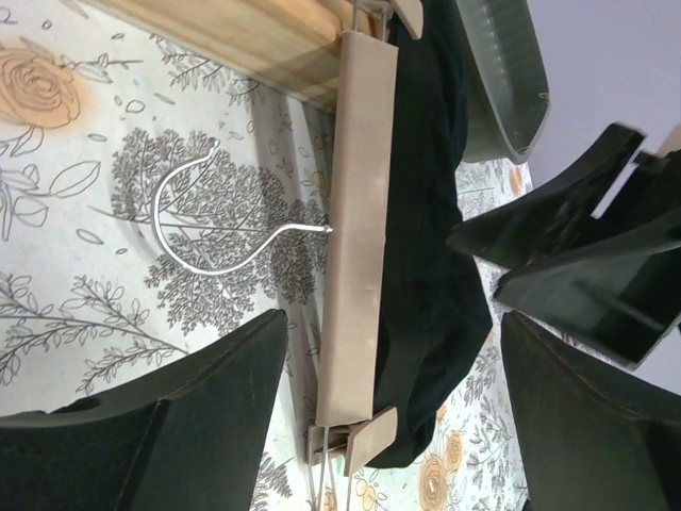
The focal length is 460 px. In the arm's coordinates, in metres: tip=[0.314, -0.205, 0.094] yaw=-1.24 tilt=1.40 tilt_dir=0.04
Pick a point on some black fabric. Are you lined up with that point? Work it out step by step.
Black fabric: pixel (434, 313)
Where the gripper would land, going straight down: (217, 344)
Offset right in the picture: about 0.125 m
Offset up in the picture: about 0.035 m
Picture right, in the arm's axes = (cos(yaw), sin(yaw)) = (cos(-1.24), sin(-1.24)) = (0.325, -0.946)
Picture up, in the arm's axes = (-sin(yaw), cos(yaw)) = (0.946, 0.325)
Move = offset right * picture right + offset up * picture up = 0.125 * (0.325, -0.946) + 0.035 * (0.946, 0.325) = (0.074, -0.107) m
Target = tip + move = (0.314, -0.205) + (0.074, -0.107) = (0.388, -0.312) m
Distance to move = sqrt(0.074^2 + (-0.107)^2) = 0.130 m
Lined up (within 0.02 m)? 0.130 >= 0.02, so no
